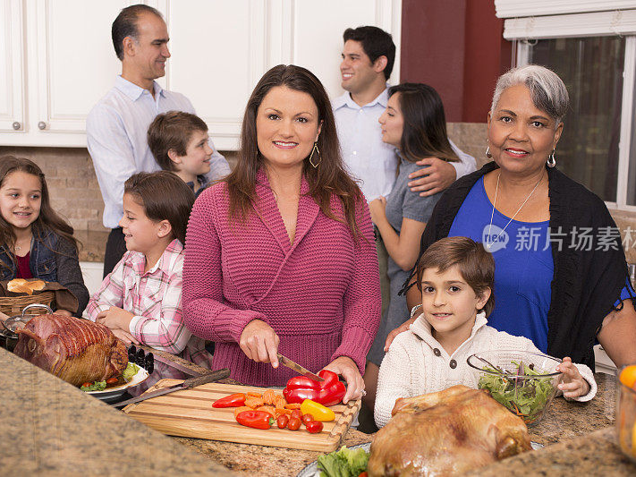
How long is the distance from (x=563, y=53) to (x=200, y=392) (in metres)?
2.80

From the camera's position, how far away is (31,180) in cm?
253

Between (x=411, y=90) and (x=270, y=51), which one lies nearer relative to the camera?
(x=411, y=90)

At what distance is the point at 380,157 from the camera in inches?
130

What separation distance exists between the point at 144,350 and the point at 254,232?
15.0 inches

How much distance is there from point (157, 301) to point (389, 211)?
1.18 meters

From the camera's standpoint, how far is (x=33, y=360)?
51.2 inches

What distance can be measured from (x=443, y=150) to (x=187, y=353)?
139 centimetres

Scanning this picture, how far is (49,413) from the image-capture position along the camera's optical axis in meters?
0.78

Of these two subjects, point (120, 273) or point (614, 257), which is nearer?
point (614, 257)

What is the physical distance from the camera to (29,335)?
1.32 meters

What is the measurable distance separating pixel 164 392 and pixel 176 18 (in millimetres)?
2925

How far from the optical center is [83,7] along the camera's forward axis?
3862 millimetres

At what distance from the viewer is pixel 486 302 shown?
5.62ft

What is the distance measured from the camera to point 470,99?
11.9 ft

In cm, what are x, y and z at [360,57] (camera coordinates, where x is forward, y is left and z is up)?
(336, -20, 85)

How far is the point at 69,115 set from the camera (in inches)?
156

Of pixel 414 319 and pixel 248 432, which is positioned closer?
pixel 248 432

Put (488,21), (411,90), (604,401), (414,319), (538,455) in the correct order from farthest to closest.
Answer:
(488,21), (411,90), (414,319), (604,401), (538,455)

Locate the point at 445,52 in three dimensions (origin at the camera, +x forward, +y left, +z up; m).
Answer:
(3.65, -0.65, 0.95)

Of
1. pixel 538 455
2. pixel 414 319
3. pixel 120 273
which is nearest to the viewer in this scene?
pixel 538 455

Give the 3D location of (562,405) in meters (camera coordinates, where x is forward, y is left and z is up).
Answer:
(1.46, -0.50, -0.34)

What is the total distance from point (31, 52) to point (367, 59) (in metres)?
1.93
